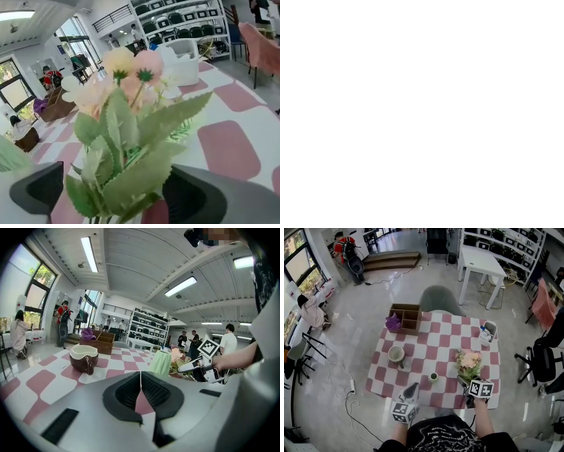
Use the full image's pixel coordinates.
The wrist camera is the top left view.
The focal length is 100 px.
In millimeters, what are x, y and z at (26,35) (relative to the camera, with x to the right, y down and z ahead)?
(-3155, -2443, 1436)

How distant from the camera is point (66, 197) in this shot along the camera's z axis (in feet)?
0.309

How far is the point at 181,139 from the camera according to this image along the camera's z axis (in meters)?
0.139

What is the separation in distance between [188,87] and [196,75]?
0.033 meters

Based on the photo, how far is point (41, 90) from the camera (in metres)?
2.038

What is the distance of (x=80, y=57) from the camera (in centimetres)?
395.7

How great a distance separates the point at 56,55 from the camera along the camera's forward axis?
9.498 feet

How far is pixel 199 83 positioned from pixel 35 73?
3.435 meters

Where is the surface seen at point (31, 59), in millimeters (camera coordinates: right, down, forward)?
(-3305, -1795, 1904)

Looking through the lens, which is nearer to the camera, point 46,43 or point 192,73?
point 192,73

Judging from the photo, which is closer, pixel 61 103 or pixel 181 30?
pixel 61 103

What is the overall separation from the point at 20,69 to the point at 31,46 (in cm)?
96.9

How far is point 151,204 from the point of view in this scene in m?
0.083

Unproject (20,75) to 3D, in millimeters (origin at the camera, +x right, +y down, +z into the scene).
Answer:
(-3560, -1209, 1700)

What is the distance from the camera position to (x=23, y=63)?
164.2 centimetres

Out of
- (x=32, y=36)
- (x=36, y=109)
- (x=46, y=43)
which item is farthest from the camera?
(x=46, y=43)

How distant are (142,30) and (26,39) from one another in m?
3.649

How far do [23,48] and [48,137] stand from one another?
13.209ft

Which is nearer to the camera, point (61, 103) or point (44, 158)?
point (44, 158)

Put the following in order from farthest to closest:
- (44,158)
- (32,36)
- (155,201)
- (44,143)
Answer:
(32,36) > (44,143) > (44,158) > (155,201)

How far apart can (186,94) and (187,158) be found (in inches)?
5.47

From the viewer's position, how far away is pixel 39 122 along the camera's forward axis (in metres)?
1.964

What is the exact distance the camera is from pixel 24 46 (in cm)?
157.9
